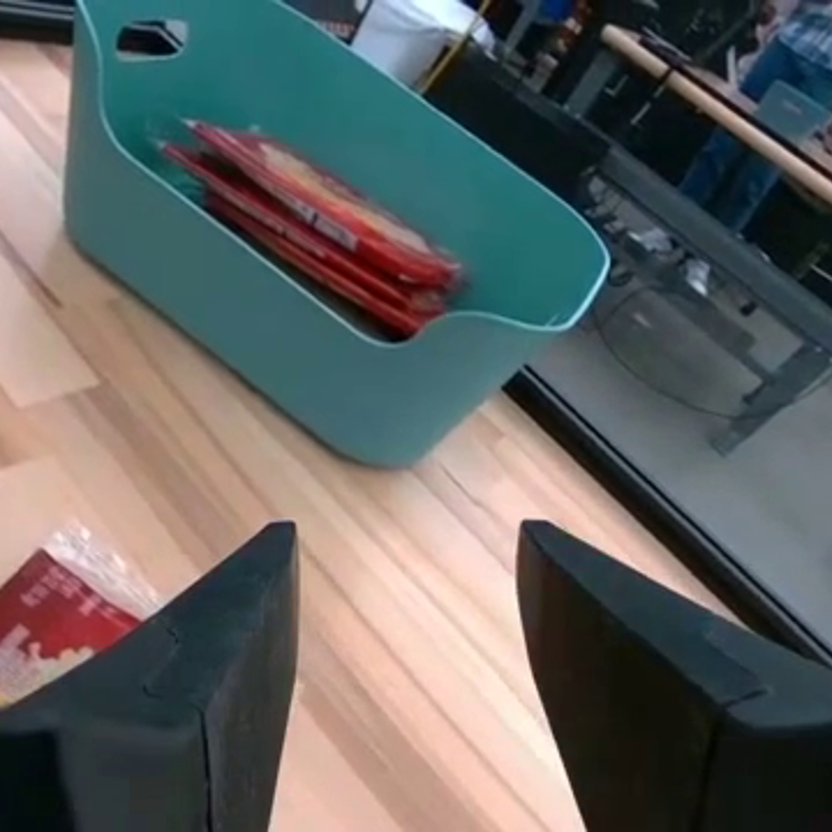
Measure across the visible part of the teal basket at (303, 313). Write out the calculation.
Real span ≈ 24.7 cm
Edge pixels: (75, 41), (512, 375)
Span in pixels = √((512 − 75)² + (375 − 41)²) = 550 px
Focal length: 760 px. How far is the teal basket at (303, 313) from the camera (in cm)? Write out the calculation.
Depth = focal length × real span ÷ span in pixels = 760 × 24.7 ÷ 550 = 34.1 cm
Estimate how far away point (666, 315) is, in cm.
294.0
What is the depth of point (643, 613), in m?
0.07
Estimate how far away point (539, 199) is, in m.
0.44
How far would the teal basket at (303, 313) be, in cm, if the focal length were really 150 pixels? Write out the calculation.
Depth = focal length × real span ÷ span in pixels = 150 × 24.7 ÷ 550 = 6.7 cm
